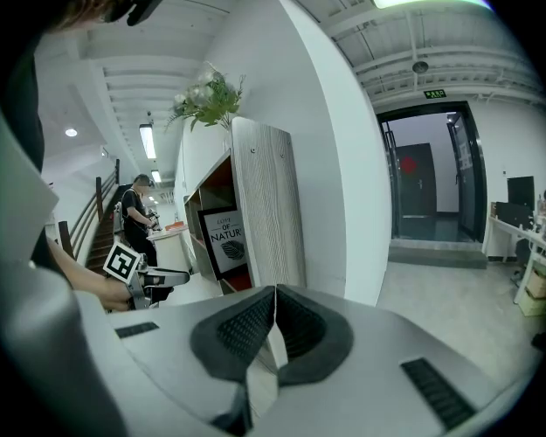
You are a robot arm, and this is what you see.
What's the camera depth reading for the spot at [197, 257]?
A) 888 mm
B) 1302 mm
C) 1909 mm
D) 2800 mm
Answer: A
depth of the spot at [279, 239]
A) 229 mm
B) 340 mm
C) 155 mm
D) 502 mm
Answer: A
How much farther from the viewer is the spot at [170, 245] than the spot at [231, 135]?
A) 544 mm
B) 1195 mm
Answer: B
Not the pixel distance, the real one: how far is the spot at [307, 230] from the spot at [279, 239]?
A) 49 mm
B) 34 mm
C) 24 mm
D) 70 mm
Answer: D
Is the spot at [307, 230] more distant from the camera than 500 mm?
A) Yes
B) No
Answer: B
